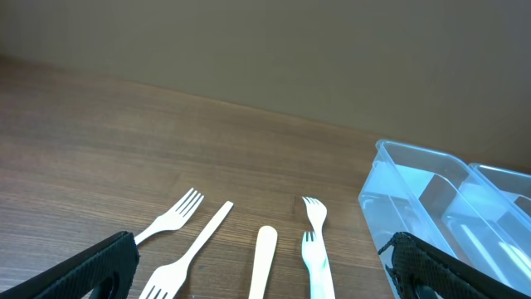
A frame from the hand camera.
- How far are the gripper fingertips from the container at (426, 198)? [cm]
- Around 40.8 centimetres to the container at (426, 198).
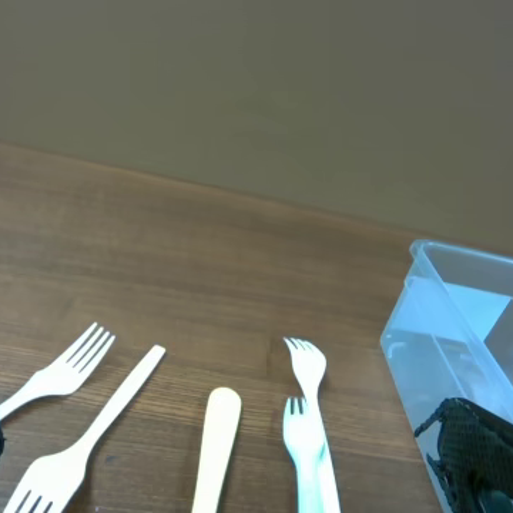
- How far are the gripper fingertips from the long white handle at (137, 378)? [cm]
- Around 23.4 centimetres to the long white handle at (137, 378).
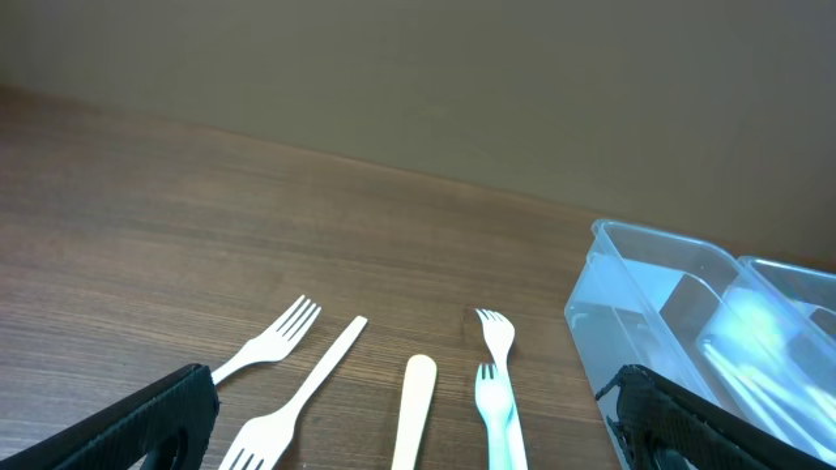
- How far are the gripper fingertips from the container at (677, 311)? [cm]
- Around 40.8 centimetres to the container at (677, 311).
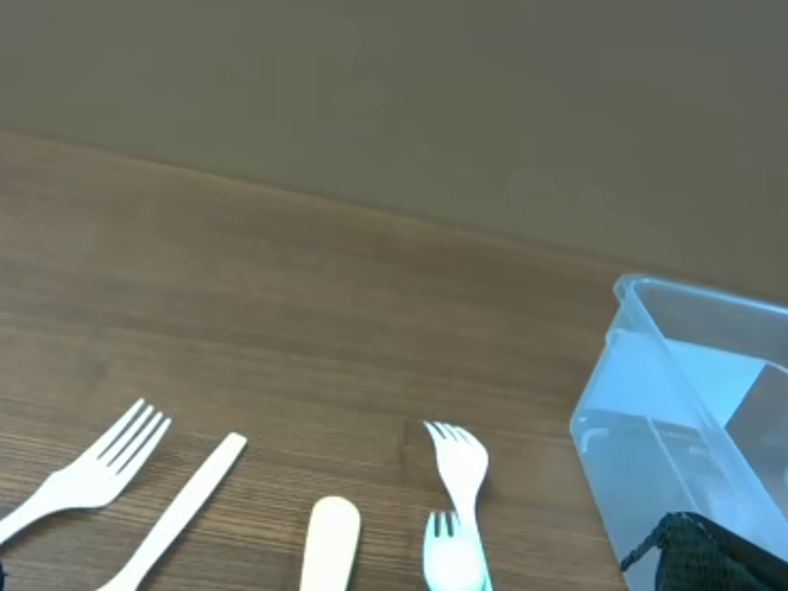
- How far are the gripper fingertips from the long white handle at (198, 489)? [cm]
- Around 23.1 centimetres to the long white handle at (198, 489).
